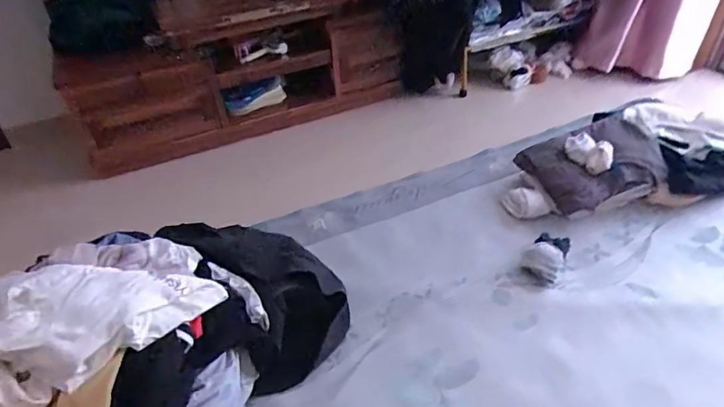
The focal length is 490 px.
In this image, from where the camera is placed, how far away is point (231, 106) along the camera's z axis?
2.060m

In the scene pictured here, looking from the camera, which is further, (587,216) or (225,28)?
(225,28)

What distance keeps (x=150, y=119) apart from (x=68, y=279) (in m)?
1.332

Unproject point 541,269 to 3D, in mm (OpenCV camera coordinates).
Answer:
(361, 132, 993)

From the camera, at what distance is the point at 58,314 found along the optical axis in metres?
0.651

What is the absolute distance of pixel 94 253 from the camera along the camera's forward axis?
775mm

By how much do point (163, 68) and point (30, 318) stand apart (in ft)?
4.245

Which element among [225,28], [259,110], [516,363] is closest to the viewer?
[516,363]

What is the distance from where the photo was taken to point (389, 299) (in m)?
0.985

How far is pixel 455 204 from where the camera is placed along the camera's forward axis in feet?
3.872

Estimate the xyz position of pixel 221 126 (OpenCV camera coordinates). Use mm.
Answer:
(-578, -317, 2037)

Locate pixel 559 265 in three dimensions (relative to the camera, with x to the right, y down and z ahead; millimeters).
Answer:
(398, 124, 992)

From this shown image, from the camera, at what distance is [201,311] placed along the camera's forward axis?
740 millimetres

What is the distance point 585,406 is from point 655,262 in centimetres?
41.0

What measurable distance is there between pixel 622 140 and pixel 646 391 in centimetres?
60.2

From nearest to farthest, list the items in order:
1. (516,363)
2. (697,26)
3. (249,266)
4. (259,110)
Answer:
(516,363), (249,266), (259,110), (697,26)

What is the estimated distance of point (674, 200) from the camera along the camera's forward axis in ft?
3.707

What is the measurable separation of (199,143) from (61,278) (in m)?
1.390

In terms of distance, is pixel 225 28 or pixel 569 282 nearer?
pixel 569 282

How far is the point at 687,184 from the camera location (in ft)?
3.627

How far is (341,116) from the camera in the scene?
219.1 centimetres

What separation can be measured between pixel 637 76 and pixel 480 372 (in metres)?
2.108

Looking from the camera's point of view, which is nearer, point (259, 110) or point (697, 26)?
point (259, 110)
